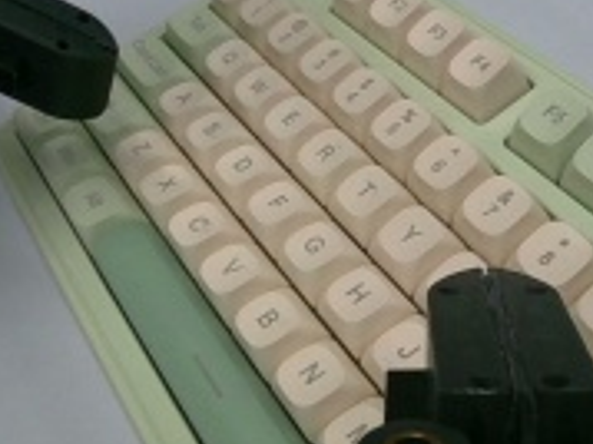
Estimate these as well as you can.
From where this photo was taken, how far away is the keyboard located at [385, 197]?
175 mm

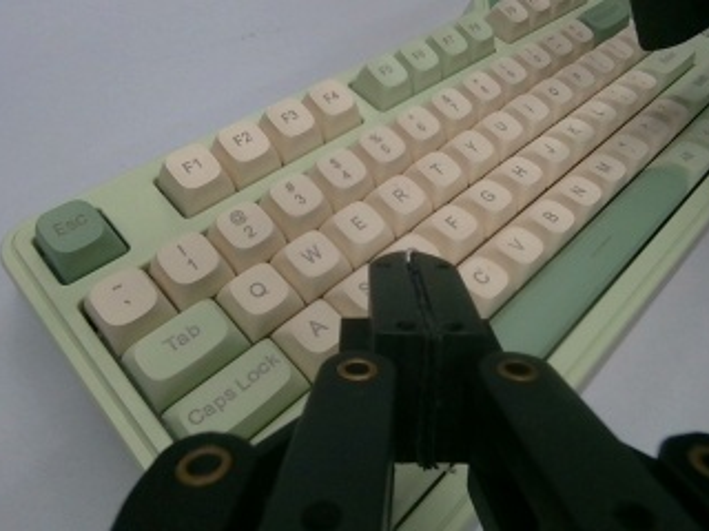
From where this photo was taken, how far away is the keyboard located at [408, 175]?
162 mm

